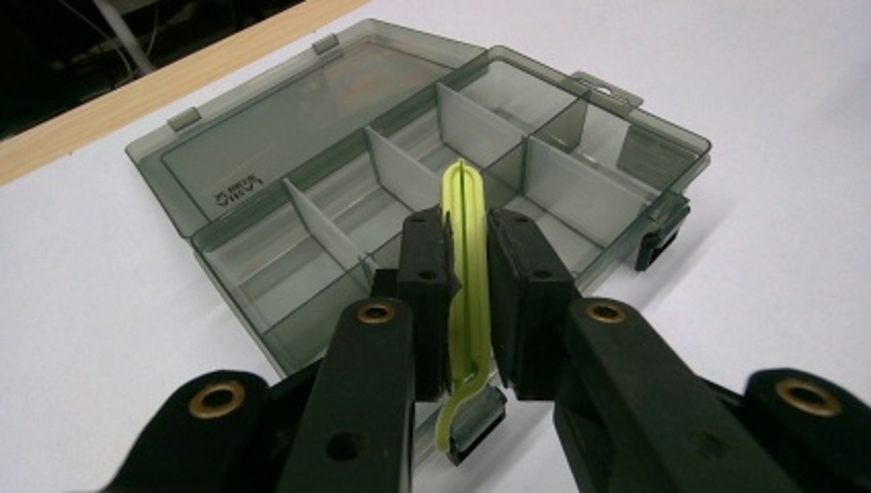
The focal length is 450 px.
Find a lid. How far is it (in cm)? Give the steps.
Position in the image: (224, 148)
Edges: (155, 193), (417, 31)
Span in pixels = √((417 − 155)² + (193 − 31)²) = 308 px
Actual span ≈ 20.0 cm
Depth = focal length × actual span / span in pixels = 450 × 20.0 / 308 = 29.2 cm
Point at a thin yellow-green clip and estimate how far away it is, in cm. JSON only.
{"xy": [463, 208], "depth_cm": 9.8}
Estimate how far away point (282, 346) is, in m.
0.170
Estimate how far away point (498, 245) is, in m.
0.090
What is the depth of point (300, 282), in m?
0.215
